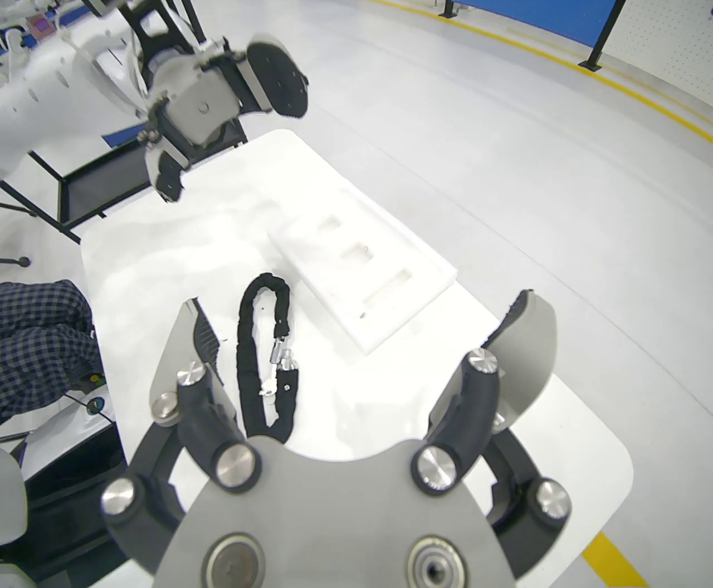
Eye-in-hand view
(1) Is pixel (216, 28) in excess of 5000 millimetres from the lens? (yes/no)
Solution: no
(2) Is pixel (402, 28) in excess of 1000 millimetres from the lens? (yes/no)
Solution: yes
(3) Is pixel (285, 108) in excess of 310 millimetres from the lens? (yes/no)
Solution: no
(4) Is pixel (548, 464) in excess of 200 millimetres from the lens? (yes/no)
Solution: yes
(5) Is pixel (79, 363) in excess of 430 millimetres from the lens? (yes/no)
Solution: yes
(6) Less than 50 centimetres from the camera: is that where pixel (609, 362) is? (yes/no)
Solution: no
